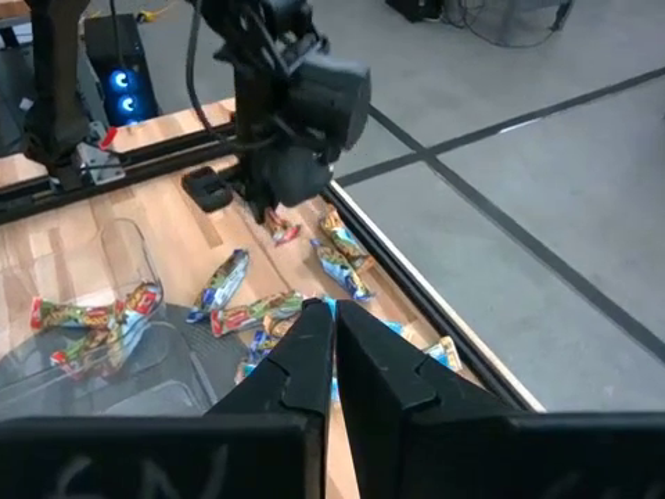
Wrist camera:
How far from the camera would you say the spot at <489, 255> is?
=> 1866 millimetres
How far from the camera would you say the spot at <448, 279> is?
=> 1762 millimetres
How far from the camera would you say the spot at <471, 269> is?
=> 1806 millimetres
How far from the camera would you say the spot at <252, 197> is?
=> 495 millimetres
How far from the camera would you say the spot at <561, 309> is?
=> 1708 millimetres
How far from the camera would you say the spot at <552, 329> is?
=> 1646 millimetres
